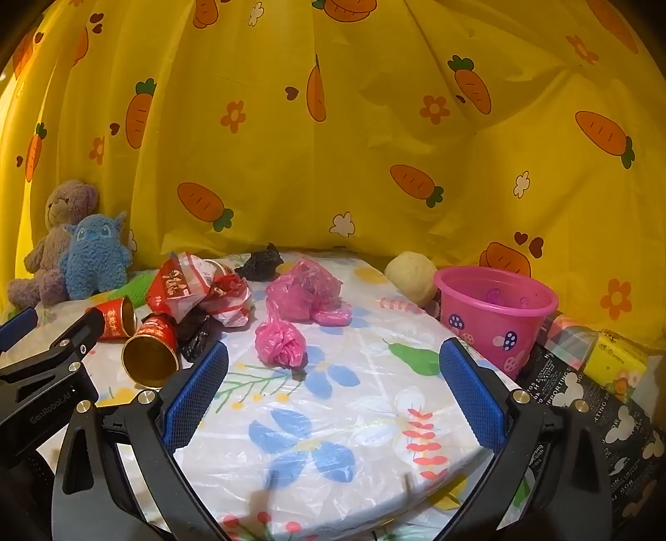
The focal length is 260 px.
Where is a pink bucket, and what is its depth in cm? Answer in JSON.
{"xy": [498, 311], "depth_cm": 29.0}
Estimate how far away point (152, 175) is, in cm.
42.4
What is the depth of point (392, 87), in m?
0.526
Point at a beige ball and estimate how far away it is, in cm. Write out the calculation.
Position in the image: (410, 271)
Opposite edges: (396, 257), (434, 295)
Size in the image = √((434 − 396)² + (295 − 257)²) = 54 px
True size ≈ 13.4 cm
Distance = focal length × true size / size in the image = 260 × 13.4 / 54 = 64.5 cm
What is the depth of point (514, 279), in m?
0.445
